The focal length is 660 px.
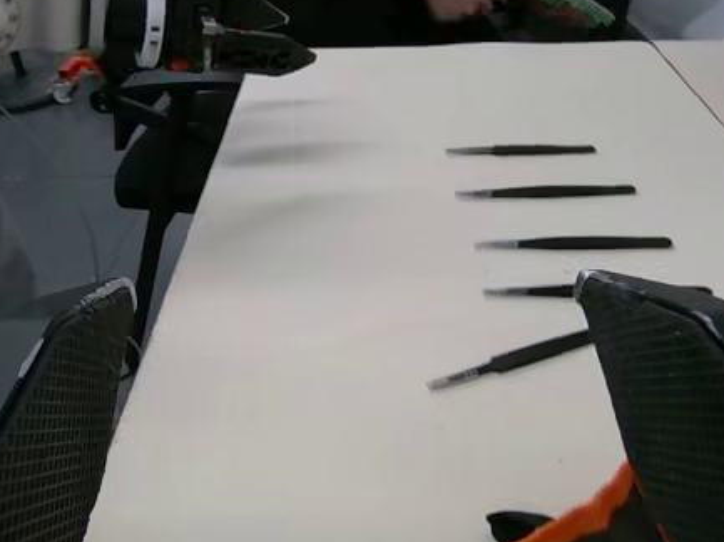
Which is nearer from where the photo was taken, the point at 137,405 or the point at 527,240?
the point at 137,405

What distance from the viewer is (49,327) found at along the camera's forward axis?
0.231ft

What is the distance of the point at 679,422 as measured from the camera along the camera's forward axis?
0.082 m

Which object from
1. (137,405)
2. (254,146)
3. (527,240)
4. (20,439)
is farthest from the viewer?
(254,146)

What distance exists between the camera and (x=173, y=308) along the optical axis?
0.374 metres

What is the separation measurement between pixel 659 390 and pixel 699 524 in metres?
0.016

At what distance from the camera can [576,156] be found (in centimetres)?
48.7

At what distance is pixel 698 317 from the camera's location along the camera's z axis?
0.257ft

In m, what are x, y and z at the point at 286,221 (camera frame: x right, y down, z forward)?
(-0.050, -0.033, 0.432)

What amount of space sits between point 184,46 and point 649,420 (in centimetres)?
39.0

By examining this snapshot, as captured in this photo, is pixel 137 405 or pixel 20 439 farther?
pixel 137 405

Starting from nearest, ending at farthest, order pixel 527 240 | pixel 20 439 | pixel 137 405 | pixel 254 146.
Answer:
pixel 20 439, pixel 137 405, pixel 527 240, pixel 254 146

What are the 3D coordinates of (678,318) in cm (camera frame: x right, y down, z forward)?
(3.7, 0.6, 8.1)

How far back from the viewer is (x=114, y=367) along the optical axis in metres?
0.091

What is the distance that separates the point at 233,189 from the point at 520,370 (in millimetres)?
236

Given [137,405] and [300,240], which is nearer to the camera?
[137,405]

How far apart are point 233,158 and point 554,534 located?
1.173 ft

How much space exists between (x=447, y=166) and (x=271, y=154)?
13.1cm

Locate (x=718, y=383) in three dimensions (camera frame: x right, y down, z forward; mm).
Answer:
(38, 12, 74)

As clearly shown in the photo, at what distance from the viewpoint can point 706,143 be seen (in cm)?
49.9

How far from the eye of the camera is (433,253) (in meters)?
0.408

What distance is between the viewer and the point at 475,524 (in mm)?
274
